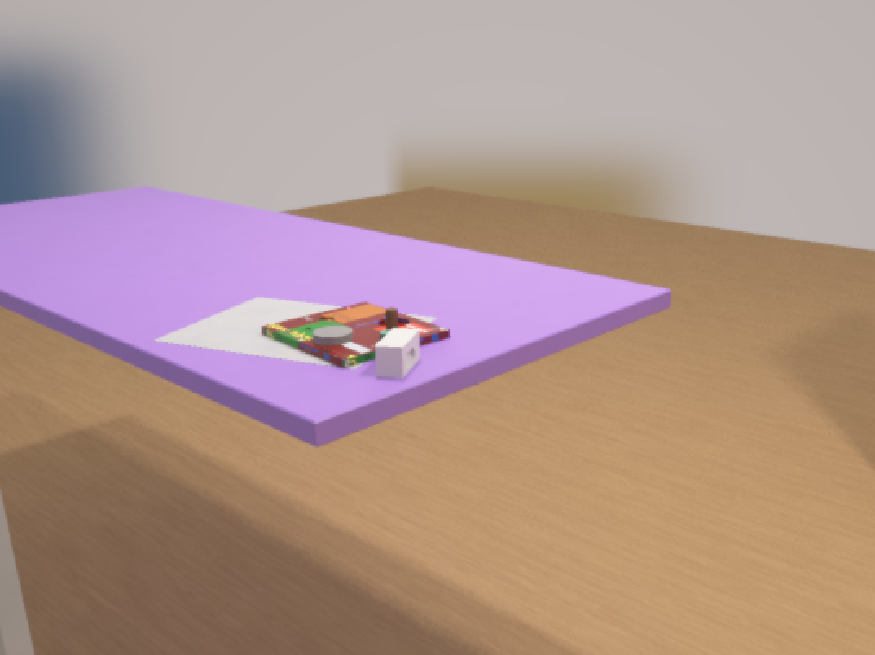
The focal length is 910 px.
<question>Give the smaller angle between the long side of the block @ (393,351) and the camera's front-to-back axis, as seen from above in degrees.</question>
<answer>16 degrees</answer>
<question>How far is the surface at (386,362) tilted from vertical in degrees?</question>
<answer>0 degrees</answer>
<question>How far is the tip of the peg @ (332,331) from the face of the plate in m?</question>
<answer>0.010 metres</answer>
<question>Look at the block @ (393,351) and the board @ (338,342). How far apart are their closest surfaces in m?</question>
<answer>0.009 metres</answer>
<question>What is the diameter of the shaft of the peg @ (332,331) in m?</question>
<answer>0.049 metres</answer>
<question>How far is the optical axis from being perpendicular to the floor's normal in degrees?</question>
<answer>17 degrees</answer>
